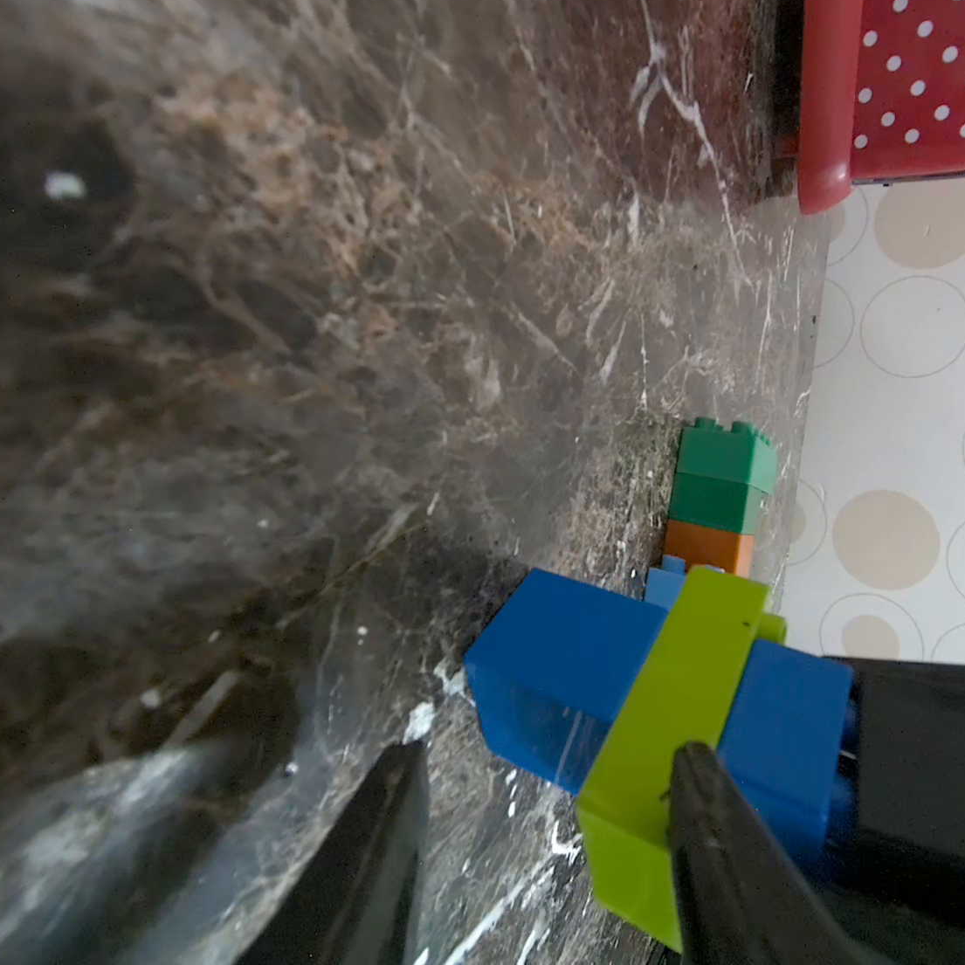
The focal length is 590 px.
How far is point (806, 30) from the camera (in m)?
0.308
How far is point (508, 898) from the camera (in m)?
0.171
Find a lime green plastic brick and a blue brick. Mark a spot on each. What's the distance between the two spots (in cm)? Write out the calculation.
Lime green plastic brick: pixel (688, 678), depth ≈ 11.9 cm
Blue brick: pixel (554, 661), depth ≈ 13.0 cm
Difference across the image ≈ 2.7 cm
Depth difference = 13.0 - 11.9 = 1.1 cm
Total distance = √(difference across the image² + depth difference²) = √(2.7² + 1.1²) = 2.9 cm
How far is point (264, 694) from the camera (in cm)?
9.1
